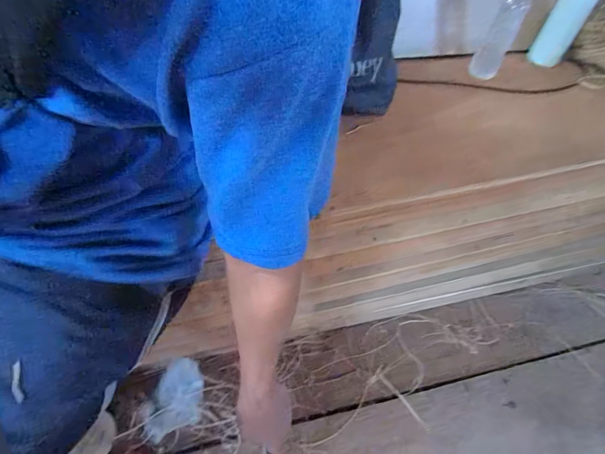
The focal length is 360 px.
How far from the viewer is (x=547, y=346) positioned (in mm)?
754

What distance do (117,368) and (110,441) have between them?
0.982 ft

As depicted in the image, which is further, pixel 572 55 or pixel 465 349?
pixel 572 55

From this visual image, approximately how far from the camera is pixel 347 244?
0.569 meters

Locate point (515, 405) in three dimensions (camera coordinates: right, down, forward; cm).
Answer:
(39.5, 33.0, 66.9)

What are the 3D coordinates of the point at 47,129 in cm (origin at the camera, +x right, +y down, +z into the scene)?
(-17.6, -6.8, 25.4)

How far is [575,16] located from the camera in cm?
77.0

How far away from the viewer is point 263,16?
21.6 cm

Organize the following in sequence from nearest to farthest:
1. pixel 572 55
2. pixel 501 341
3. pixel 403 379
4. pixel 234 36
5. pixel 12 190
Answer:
pixel 234 36
pixel 12 190
pixel 403 379
pixel 501 341
pixel 572 55

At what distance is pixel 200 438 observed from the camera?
599mm

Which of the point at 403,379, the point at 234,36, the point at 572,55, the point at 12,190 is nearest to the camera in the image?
the point at 234,36

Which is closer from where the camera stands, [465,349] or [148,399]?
[148,399]

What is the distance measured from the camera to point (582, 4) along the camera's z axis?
0.752 meters

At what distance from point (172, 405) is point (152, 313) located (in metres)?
0.315

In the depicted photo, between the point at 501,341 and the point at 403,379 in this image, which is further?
the point at 501,341

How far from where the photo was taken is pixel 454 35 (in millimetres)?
798

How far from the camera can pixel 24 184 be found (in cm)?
25.9

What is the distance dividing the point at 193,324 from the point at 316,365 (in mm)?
268

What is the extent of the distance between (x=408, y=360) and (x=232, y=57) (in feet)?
2.031

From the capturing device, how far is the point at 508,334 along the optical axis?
2.476 ft

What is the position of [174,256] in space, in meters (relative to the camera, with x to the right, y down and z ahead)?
(-0.129, 0.029, 0.373)

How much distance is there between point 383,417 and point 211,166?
0.570m

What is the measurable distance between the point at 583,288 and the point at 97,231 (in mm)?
1008
